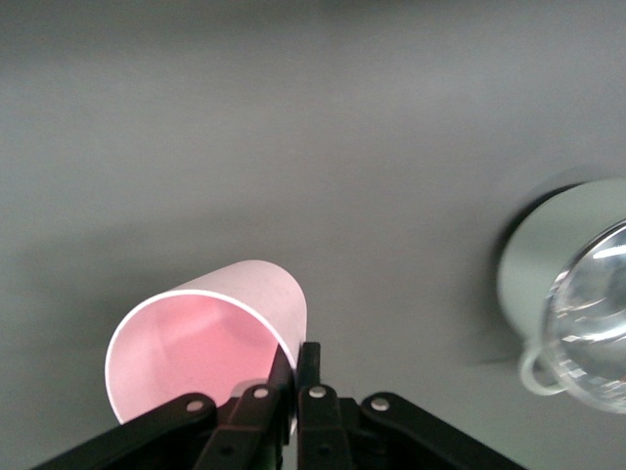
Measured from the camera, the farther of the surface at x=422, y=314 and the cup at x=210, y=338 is the surface at x=422, y=314.
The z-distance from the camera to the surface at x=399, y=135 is 47 cm.
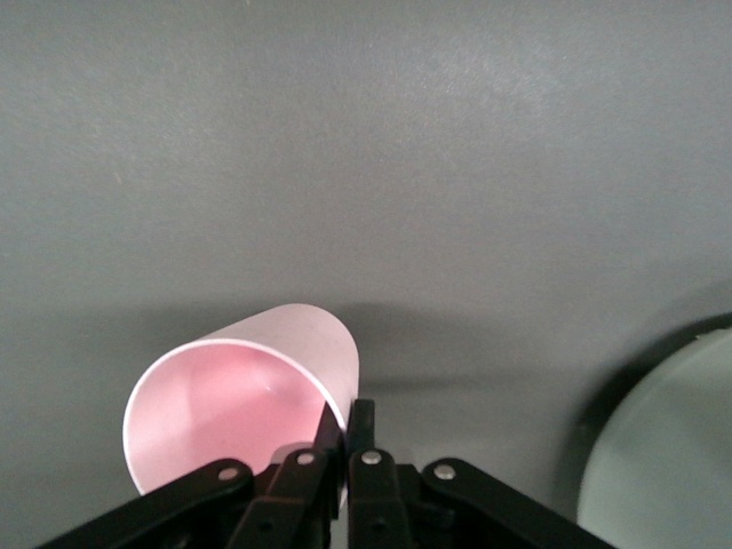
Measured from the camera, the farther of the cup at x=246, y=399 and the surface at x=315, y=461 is the cup at x=246, y=399.
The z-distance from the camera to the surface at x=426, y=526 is 11 cm.
